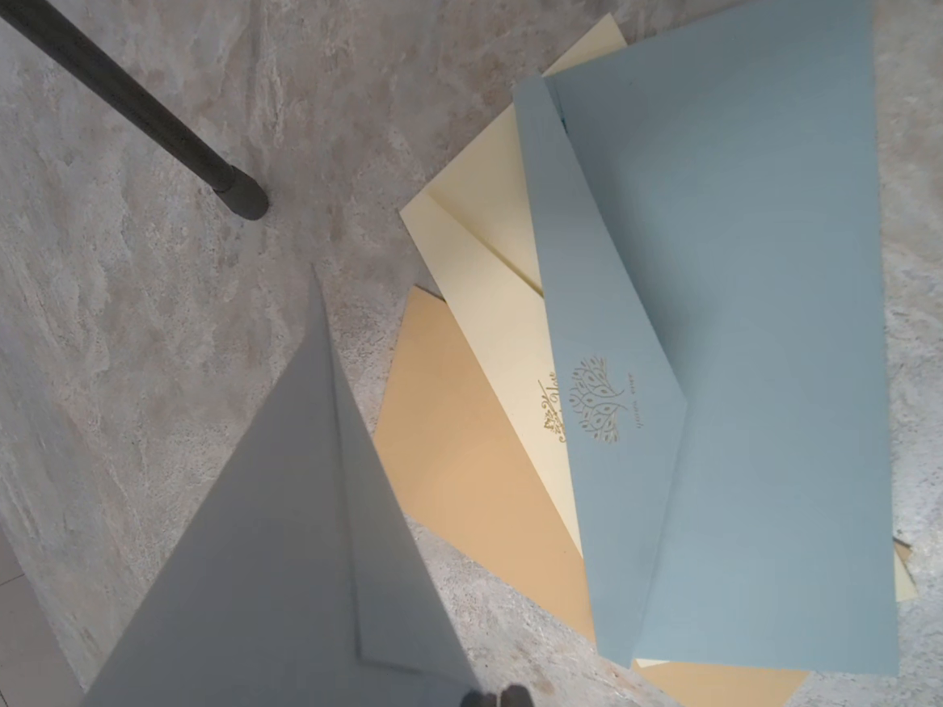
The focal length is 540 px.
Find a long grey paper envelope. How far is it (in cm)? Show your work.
Location: (723, 120)
Edges: (707, 18), (737, 664)
Size in pixels = sqrt((737 - 707)**2 + (664 - 18)**2) = 647 px
Physical size ~ 22.9 cm
Depth = focal length * physical size / size in pixels = 540 * 22.9 / 647 = 19.1 cm
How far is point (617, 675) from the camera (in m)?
0.265
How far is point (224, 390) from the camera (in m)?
0.344
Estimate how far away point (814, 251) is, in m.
0.182
